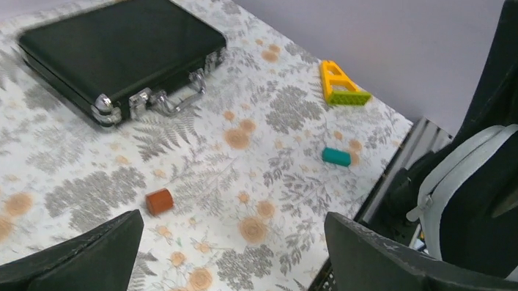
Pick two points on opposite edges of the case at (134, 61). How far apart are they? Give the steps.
Real size ≈ 31.0 cm
Edges: (52, 85), (223, 36)
Size in pixels = √((223 − 52)² + (85 − 36)²) = 178 px
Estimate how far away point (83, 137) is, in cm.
47.4
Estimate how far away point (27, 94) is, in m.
0.49
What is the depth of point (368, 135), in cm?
64.6
